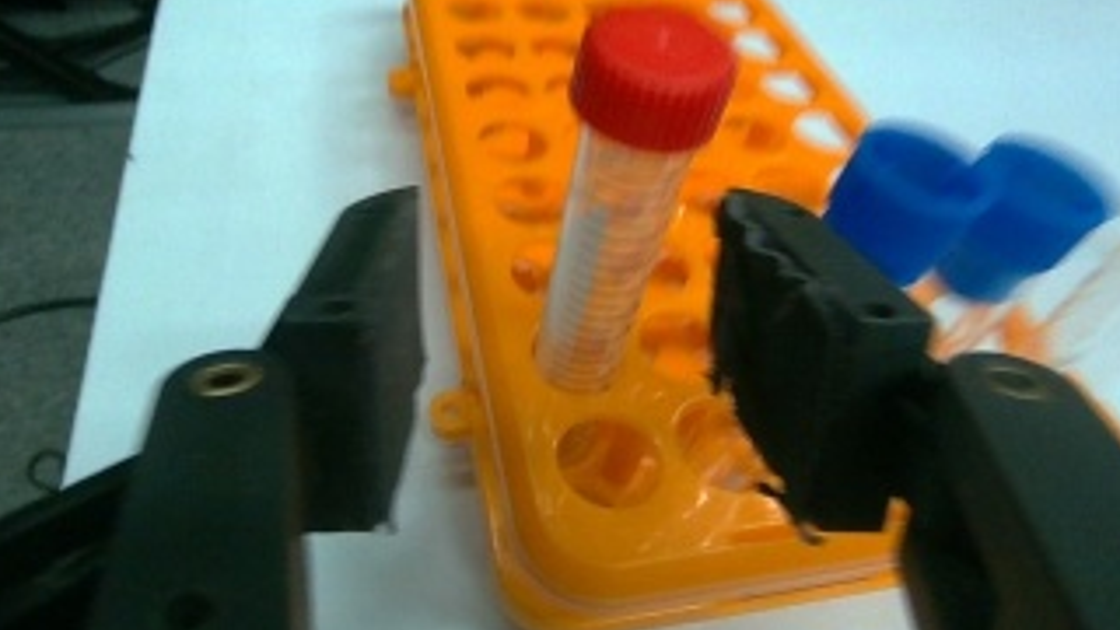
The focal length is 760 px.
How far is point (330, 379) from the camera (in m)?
0.076
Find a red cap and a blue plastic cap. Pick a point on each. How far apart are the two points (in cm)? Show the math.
Red cap: at (656, 64), depth ≈ 9.6 cm
Blue plastic cap: at (911, 194), depth ≈ 8.1 cm
Gap in the image plane ≈ 3.0 cm
Depth gap = 9.6 − 8.1 = 1.5 cm
Distance = √(gap in the image plane² + depth gap²) = √(3.0² + 1.5²) = 3.4 cm
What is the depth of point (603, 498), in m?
0.141
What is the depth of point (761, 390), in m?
0.085
